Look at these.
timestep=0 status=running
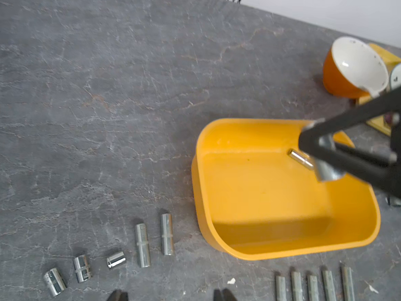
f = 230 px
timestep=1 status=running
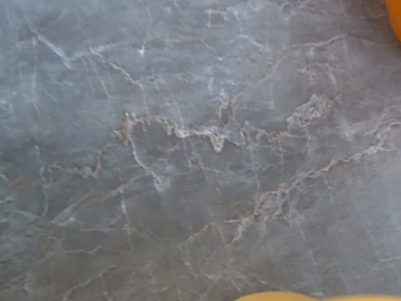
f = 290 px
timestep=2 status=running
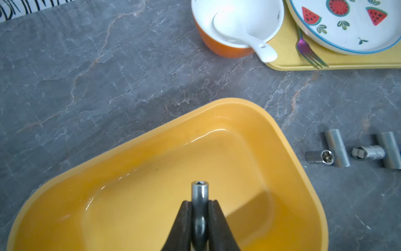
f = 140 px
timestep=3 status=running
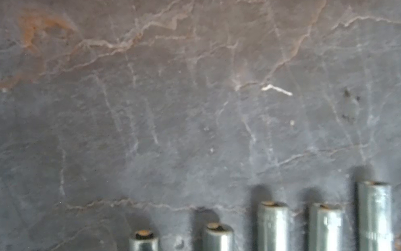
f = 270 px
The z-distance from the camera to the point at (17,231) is 0.085 m.
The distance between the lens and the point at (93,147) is 0.096 m.
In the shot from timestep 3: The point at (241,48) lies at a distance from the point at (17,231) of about 0.110 m.
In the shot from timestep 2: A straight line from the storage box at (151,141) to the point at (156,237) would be 0.113 m long.
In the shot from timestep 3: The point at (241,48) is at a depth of 0.121 m.
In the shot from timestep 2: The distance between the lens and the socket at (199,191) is 0.079 m.
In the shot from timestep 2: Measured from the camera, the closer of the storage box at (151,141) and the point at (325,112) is the storage box at (151,141).
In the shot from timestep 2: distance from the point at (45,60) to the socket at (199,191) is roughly 0.293 m
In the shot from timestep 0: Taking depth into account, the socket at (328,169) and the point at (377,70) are 0.409 m apart.
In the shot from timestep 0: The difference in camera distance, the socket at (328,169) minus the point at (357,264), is -0.173 m.
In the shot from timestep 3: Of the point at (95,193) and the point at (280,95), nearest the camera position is the point at (95,193).
